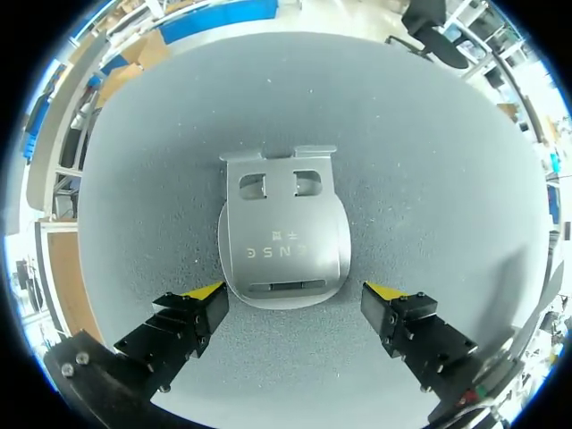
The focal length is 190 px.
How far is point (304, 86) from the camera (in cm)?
12.2
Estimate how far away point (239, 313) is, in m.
0.12
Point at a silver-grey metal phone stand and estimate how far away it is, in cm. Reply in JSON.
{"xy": [284, 240], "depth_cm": 9.9}
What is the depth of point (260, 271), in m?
0.10
